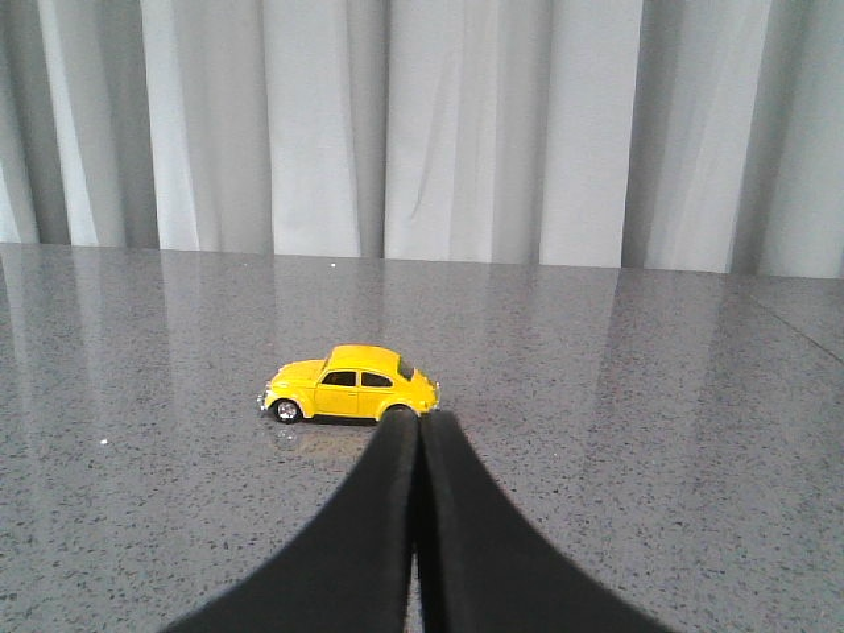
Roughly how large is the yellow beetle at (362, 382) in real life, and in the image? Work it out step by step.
True span ≈ 10.1 cm
Endpoints: (266, 385), (429, 380)
Apparent span = √((429 − 266)² + (385 − 380)²) = 163 px
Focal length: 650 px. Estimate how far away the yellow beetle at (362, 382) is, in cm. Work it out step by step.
Depth = focal length × true span ÷ apparent span = 650 × 10.1 ÷ 163 = 40.3 cm
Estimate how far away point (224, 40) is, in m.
0.692
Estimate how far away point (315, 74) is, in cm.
68.8
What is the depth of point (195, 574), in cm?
27.4
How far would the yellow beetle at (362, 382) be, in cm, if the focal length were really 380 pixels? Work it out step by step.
Depth = focal length × true span ÷ apparent span = 380 × 10.1 ÷ 163 = 23.5 cm
